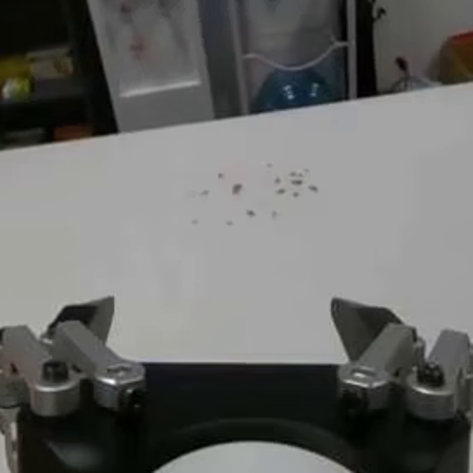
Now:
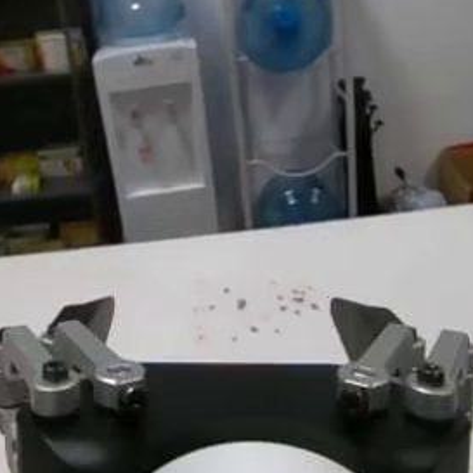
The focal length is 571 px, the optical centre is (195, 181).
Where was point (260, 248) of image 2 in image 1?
[257, 133]
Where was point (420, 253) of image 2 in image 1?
[425, 132]
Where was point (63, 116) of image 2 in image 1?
[50, 15]
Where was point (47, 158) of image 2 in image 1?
[37, 60]
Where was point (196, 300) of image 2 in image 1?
[191, 187]
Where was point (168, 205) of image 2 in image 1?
[164, 104]
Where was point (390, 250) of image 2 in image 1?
[394, 130]
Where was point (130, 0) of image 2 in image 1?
out of view
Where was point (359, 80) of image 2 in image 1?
out of view
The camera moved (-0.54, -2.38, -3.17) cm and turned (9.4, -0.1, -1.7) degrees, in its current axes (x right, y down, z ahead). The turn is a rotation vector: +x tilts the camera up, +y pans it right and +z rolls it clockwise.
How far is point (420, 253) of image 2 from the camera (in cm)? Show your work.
In image 1: (425, 132)
Lens distortion: small
Corrected for the turn = (425, 132) rotated by (-9.4, 0.1, 1.7) degrees = (426, 233)
Disparity in y = 233 - 253 = -20 px
Pixels from centre = 233 - 181 = 52 px
Depth = (focal length × move down - pixels from centre × move ahead) / disparity = (571 × (-2.38) - 52 × (-3.17)) / (-20) = (-1358.98 - (-164.84)) / (-20) = -1194.14 / (-20) = 59.7 cm
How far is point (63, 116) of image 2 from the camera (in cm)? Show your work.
In image 1: (50, 15)
Lens distortion: small
Corrected for the turn = (50, 15) rotated by (-9.4, 0.1, 1.7) degrees = (59, 109)
Disparity in y = 109 - 116 = -7 px, too small to triangulate
Depth by eye ≈ 203.7 cm
